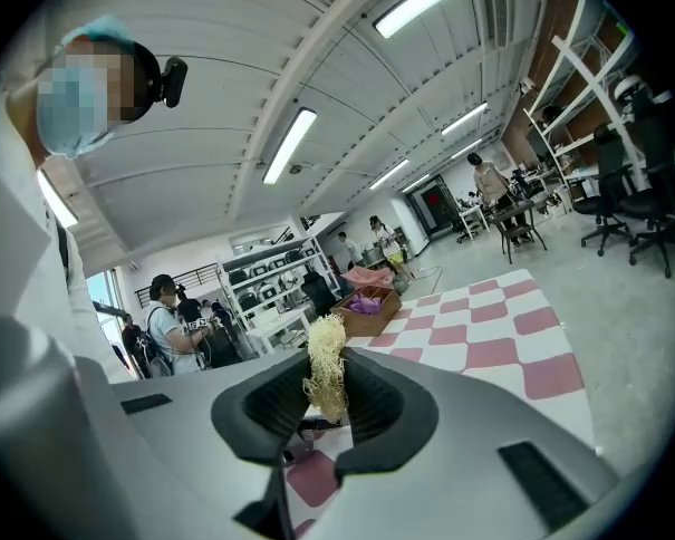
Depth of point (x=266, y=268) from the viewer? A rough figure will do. About 283 cm
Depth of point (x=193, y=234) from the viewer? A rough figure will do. About 247 cm
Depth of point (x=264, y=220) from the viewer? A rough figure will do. About 360 cm
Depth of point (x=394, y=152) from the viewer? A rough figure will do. About 360 cm
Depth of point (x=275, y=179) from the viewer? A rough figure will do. About 215 cm
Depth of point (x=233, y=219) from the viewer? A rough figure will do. About 286 cm
